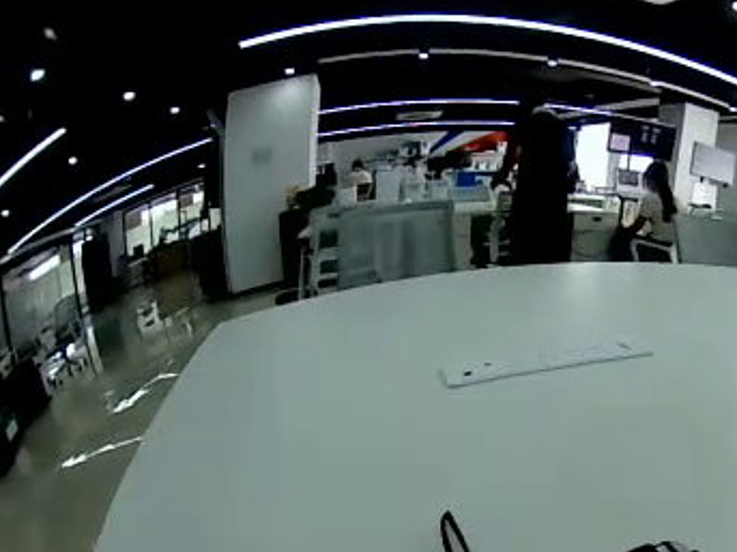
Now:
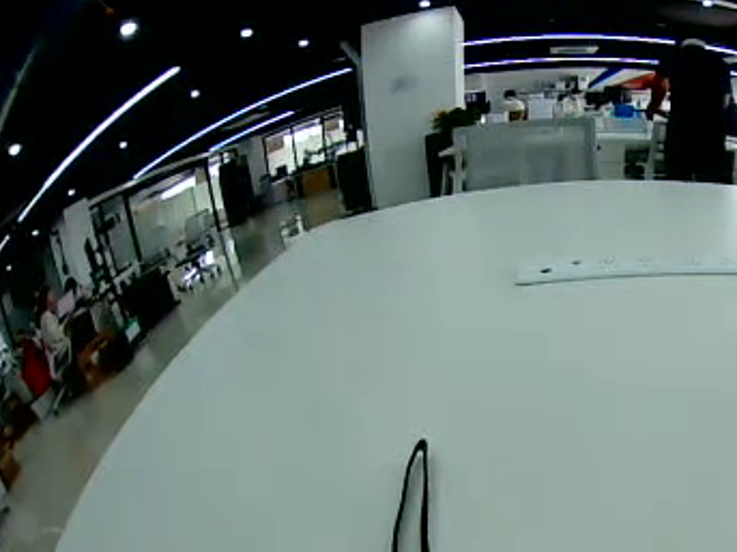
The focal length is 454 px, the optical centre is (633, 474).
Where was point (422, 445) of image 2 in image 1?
[447, 516]
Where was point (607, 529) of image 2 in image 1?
[589, 544]
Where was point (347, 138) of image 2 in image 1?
[201, 215]
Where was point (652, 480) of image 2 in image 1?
[604, 512]
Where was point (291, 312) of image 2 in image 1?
[248, 416]
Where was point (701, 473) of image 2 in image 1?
[631, 503]
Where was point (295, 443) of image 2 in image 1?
[330, 527]
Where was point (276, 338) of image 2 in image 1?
[248, 441]
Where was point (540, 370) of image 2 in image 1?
[503, 453]
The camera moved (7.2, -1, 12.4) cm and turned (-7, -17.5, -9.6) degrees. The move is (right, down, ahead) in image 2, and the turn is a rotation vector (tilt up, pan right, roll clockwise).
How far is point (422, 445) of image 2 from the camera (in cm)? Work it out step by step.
Same point in image 1: (447, 516)
Lens distortion: too large to triangulate
Estimated depth: about 21.0 cm
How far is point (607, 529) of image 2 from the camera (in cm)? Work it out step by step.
Same point in image 1: (589, 544)
Lens distortion: small
With the camera's turn undone = (589, 544) rotated by (7, 17.5, 9.6) degrees = (722, 492)
Disparity in x = 722 - 607 = 115 px
Pixels from centre = 722 - 633 = 89 px
Depth = (focal length * move right - pixels from centre * move ahead) / disparity = (454 * 7.2 - 89 * 12.4) / 115 = (3268.8 - 1103.6) / 115 = 2165.2 / 115 = 18.8 cm
